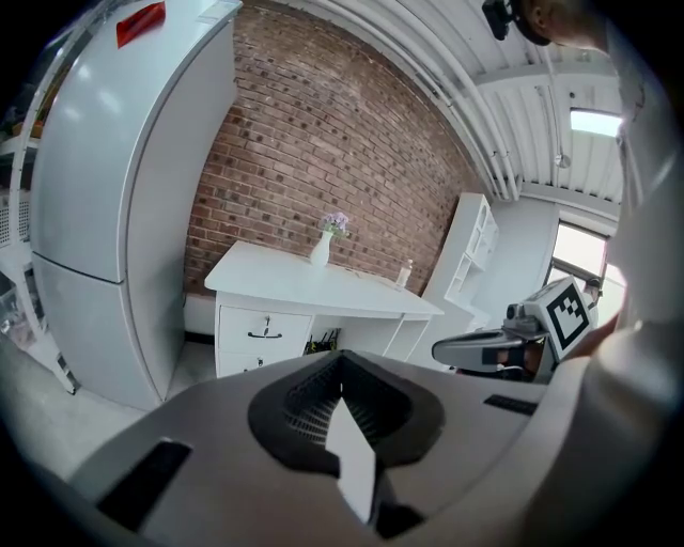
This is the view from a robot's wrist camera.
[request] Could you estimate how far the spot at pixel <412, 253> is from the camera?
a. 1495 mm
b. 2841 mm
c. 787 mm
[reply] a
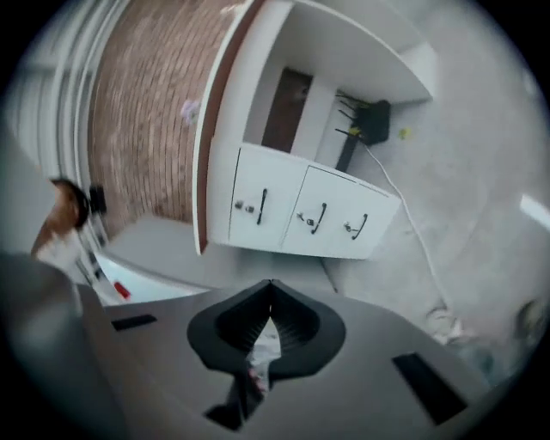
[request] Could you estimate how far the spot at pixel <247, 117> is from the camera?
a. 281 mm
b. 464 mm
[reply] a
